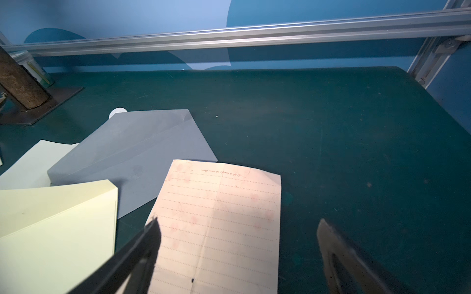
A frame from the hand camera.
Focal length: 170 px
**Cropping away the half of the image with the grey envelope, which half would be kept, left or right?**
right

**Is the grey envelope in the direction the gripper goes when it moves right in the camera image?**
no

